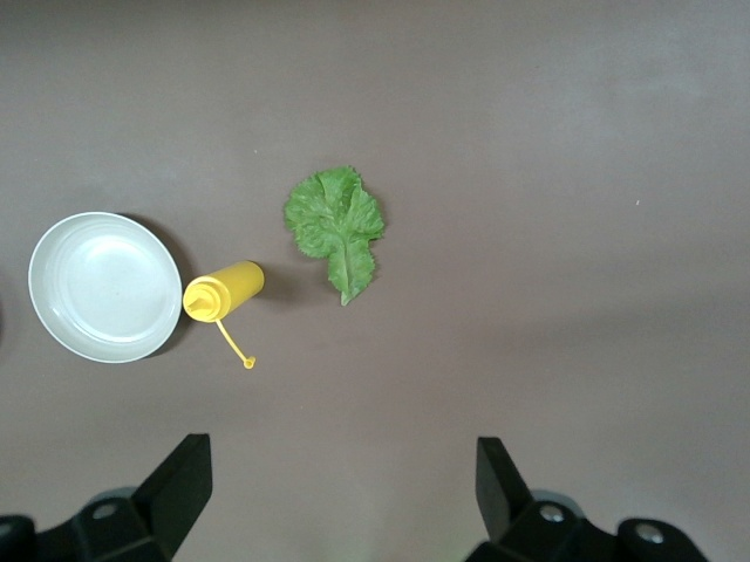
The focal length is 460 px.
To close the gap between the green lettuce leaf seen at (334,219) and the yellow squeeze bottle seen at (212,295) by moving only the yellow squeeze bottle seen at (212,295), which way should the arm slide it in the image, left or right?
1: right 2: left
1: right
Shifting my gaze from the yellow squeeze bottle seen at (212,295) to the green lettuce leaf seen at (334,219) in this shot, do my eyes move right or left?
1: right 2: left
1: right
